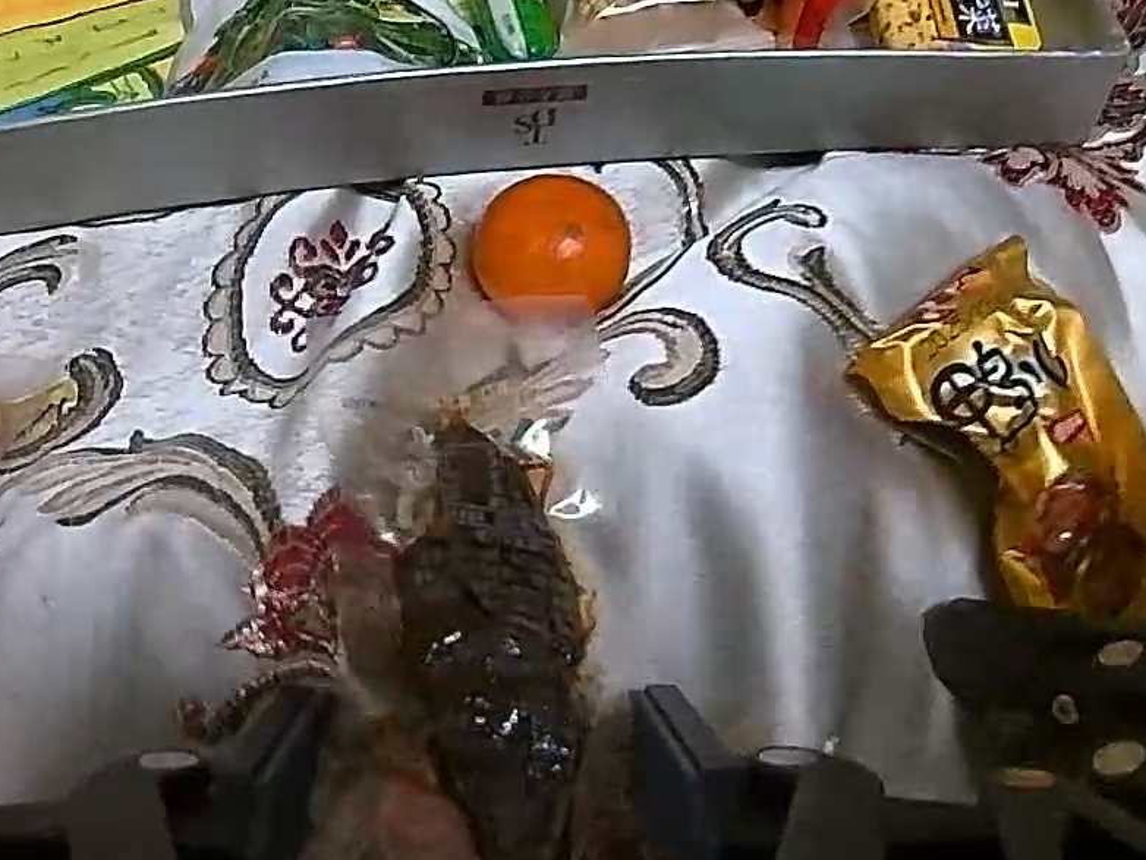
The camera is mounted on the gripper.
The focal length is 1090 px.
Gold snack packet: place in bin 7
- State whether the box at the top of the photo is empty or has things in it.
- The box has several items in it.
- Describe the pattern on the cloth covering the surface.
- The cloth is white with dark scrolls and red floral motifs.
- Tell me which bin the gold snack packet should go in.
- Bin 7
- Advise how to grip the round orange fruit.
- Gently, without squeezing hard
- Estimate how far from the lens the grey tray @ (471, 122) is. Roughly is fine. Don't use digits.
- Two hundred forty-three millimetres
